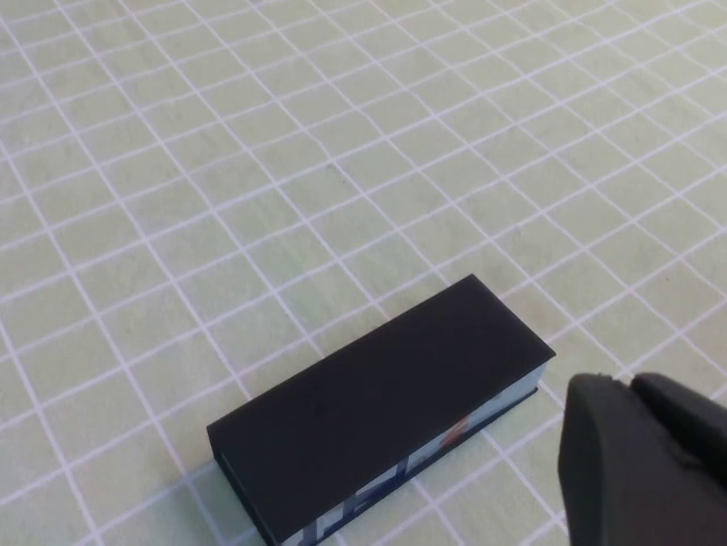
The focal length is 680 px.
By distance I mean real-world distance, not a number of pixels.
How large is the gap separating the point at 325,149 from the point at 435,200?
0.09 metres

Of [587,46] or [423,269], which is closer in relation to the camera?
[423,269]

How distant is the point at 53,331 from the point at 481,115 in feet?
1.05

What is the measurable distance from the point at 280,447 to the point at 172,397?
10.1cm

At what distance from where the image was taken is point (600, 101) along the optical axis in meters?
0.51

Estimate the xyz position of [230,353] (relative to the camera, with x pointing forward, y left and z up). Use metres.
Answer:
(0.389, 0.073, -0.040)

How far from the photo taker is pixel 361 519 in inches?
12.57

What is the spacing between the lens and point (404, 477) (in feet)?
1.06

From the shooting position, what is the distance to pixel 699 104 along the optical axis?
509 millimetres

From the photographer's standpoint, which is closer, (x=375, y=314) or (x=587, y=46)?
(x=375, y=314)

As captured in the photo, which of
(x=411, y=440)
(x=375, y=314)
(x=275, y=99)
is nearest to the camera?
(x=411, y=440)

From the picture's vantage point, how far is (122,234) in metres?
0.45

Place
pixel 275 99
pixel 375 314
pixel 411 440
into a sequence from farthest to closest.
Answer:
pixel 275 99
pixel 375 314
pixel 411 440

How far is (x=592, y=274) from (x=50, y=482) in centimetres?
31.9

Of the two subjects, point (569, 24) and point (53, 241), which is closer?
point (53, 241)

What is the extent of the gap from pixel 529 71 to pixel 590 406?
476 mm

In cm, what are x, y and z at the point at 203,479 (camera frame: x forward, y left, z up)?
(34.7, 7.8, -9.9)

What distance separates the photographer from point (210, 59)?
54.9cm

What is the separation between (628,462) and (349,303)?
1.053 feet

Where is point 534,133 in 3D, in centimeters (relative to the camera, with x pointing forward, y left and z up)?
(48.9, -12.4, 10.6)

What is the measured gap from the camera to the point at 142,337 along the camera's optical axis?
39.9cm

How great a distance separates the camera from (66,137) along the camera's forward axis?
50.1 centimetres

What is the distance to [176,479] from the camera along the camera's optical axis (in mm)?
348
